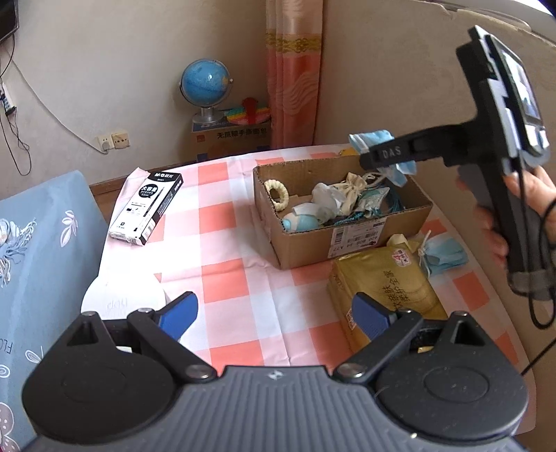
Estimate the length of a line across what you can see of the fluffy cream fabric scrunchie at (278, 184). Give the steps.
Actual size ≈ 4.8 cm
Opposite edges: (271, 179), (285, 208)
Apparent size = √((285 - 271)² + (208 - 179)²) = 32 px
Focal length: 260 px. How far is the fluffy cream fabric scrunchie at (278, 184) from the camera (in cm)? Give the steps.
Distance = focal length × actual size / apparent size = 260 × 4.8 / 32 = 39.0 cm
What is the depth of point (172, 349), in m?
0.068
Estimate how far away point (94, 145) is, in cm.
107.6
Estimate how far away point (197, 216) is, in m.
0.400
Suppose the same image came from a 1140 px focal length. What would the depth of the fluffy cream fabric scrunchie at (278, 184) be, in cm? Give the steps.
Distance = focal length × actual size / apparent size = 1140 × 4.8 / 32 = 171.0 cm
